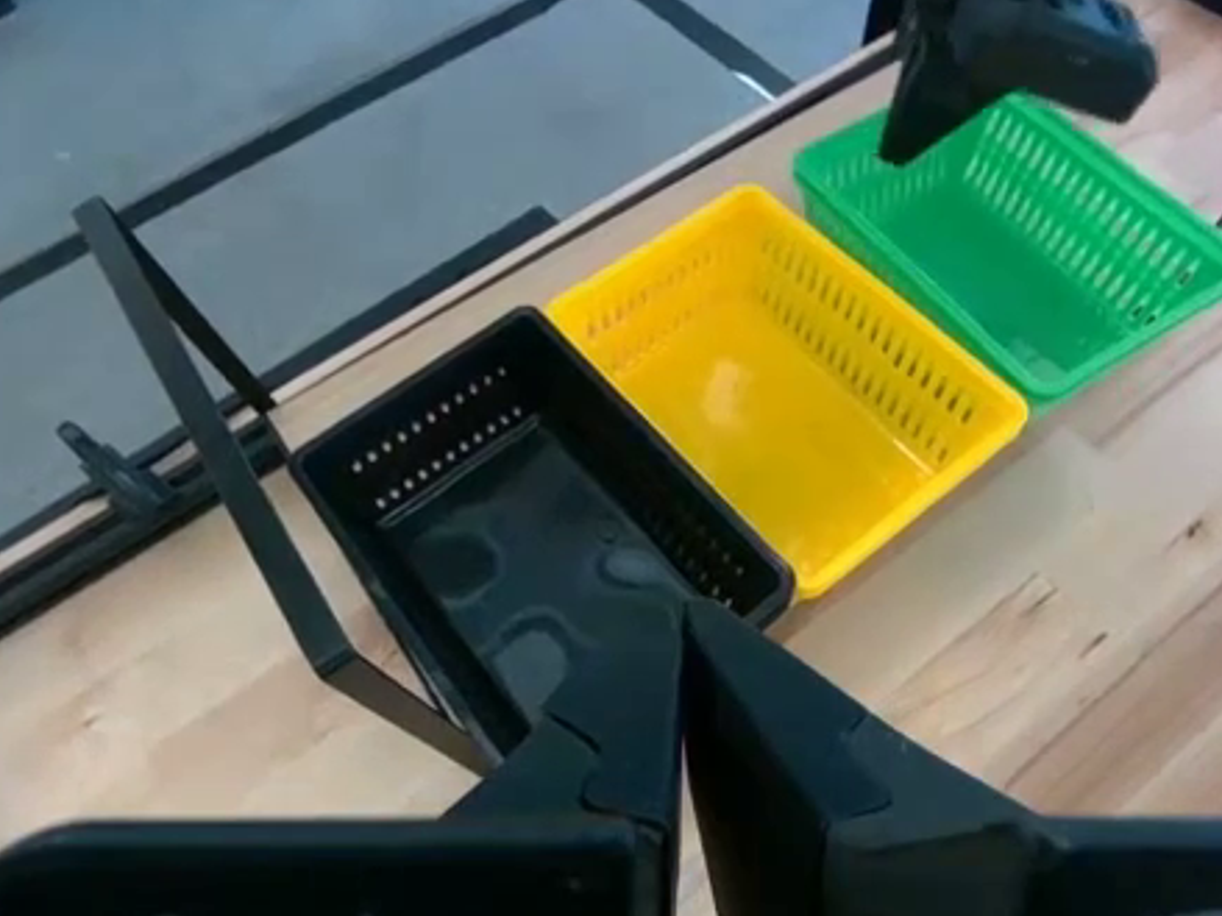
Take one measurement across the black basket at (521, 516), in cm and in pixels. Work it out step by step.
Actual size ≈ 12.2 cm
Edge pixels: (391, 624), (669, 448)
Size in the image = √((669 - 391)² + (624 - 448)²) = 329 px
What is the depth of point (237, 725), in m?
0.40
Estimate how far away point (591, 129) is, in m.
1.81
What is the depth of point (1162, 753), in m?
0.36
